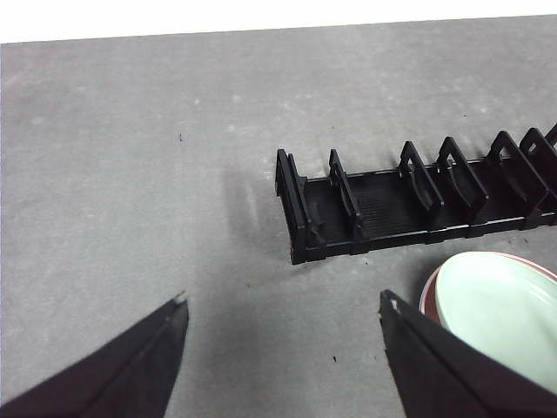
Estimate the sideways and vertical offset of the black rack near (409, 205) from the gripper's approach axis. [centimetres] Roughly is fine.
Move the gripper 16 cm right and 11 cm down.
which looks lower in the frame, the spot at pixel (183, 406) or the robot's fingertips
The spot at pixel (183, 406) is lower in the frame.
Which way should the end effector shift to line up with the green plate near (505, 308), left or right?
Going by the photo, right.
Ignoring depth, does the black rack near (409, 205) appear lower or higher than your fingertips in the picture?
The black rack near (409, 205) is higher in the picture.
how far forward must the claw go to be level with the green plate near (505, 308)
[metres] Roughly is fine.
Around 0.27 m to go.
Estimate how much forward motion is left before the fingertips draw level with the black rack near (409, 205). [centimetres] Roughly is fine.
I'd say 39 cm.
